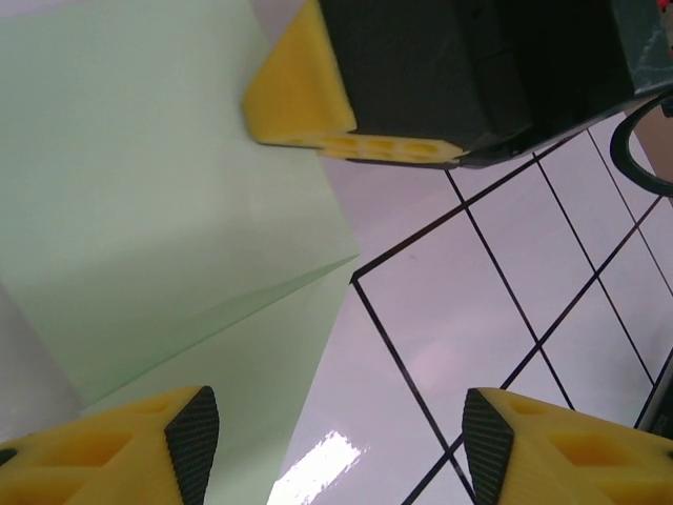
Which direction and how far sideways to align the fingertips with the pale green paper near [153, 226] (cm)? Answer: 5.3 cm left
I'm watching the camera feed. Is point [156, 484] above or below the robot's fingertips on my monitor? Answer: below
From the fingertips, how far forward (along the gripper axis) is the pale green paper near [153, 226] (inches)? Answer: approximately 1.5 in
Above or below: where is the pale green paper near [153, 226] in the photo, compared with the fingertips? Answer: above
